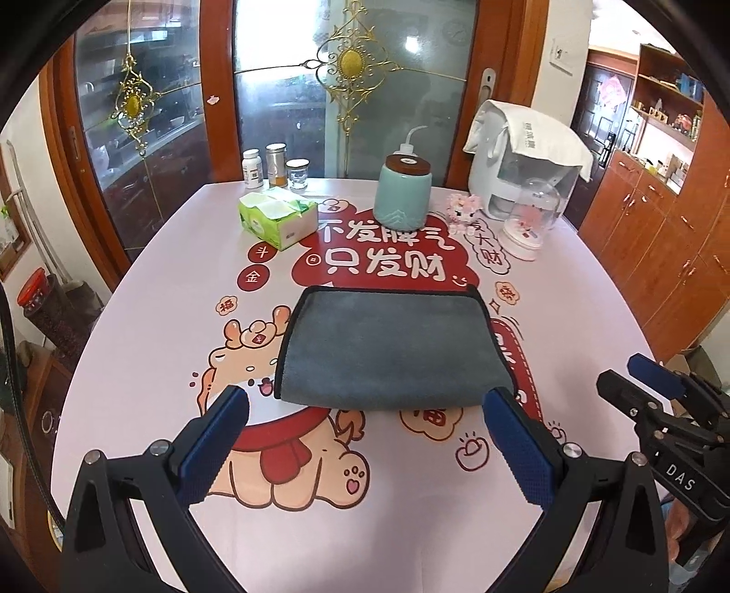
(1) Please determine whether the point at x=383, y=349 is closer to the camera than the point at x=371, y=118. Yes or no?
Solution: Yes.
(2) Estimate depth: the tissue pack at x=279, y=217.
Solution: Approx. 45.0 centimetres.
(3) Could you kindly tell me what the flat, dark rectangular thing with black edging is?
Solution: A dark grey mat.
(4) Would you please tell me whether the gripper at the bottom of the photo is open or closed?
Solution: The gripper is open.
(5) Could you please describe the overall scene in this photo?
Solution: The photo looks down on a table with a pale pink cartoon-print cover, with a dark grey mat in the middle and several household items along the far edge. Behind the table are glass doors with gold ornaments and wooden frames, and wooden cabinets stand to the right. Black and blue gripper parts reach in from the bottom and the right.
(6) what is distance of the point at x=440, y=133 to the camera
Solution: Approx. 65.2 centimetres.
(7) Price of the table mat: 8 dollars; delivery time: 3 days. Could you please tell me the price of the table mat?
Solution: The table mat costs 8 dollars.
